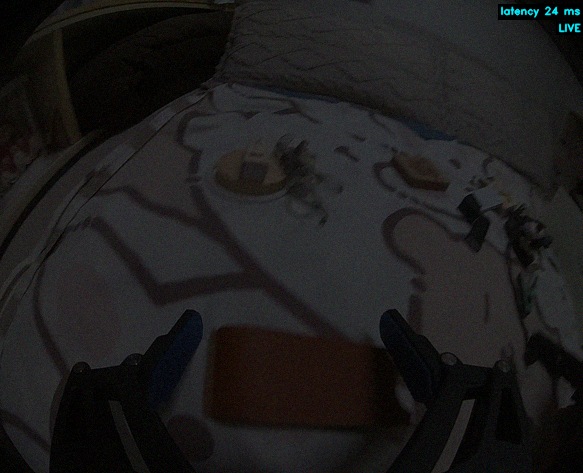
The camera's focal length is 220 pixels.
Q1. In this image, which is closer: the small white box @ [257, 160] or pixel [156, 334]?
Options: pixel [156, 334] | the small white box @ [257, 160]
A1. pixel [156, 334]

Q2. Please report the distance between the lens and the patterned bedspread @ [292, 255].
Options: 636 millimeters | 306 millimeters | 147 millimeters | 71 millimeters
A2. 147 millimeters

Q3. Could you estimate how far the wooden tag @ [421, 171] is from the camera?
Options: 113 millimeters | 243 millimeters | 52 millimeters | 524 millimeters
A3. 243 millimeters

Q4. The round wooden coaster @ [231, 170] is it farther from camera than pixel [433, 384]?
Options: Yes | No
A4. Yes

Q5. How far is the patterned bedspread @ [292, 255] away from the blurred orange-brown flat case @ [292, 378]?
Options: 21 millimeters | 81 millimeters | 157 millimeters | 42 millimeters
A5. 81 millimeters

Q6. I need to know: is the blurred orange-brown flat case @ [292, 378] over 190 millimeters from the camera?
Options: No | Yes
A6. No

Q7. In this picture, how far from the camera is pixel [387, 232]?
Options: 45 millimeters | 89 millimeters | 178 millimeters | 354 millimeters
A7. 178 millimeters

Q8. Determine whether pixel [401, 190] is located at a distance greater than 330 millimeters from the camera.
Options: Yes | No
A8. No

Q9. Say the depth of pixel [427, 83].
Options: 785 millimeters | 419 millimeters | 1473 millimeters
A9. 419 millimeters

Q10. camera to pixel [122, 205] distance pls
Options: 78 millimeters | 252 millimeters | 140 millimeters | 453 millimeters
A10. 140 millimeters

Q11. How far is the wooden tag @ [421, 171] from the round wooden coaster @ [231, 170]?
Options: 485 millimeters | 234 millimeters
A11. 234 millimeters

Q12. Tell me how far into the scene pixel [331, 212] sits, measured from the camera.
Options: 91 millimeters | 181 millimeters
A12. 181 millimeters

